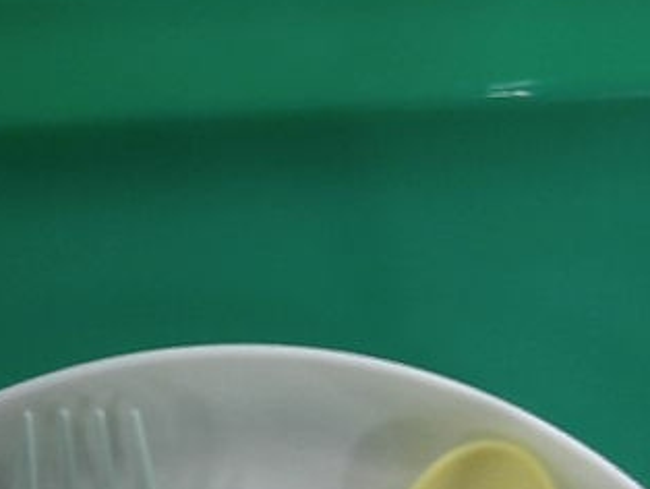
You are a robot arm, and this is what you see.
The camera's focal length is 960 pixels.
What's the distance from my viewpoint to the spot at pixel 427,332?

Approximately 0.160 meters.

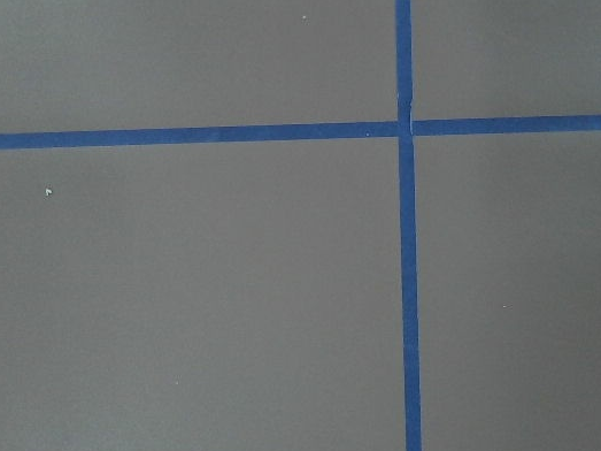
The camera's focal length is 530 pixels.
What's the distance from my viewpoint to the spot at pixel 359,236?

Approximately 0.361 meters.

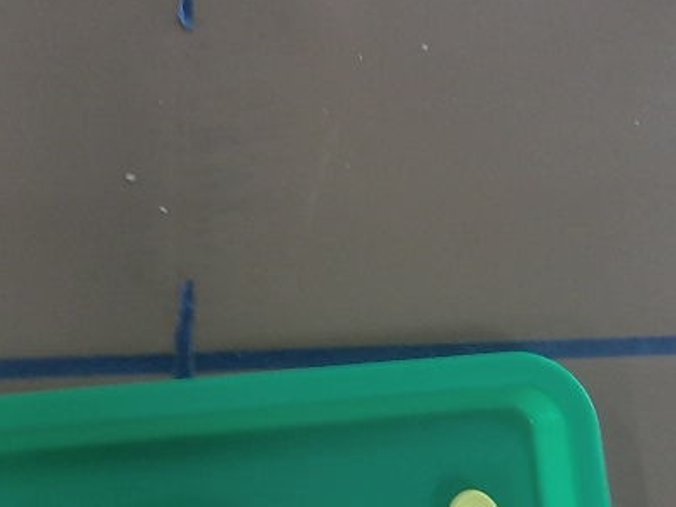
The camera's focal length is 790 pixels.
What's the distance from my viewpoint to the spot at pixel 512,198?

Approximately 0.404 meters.

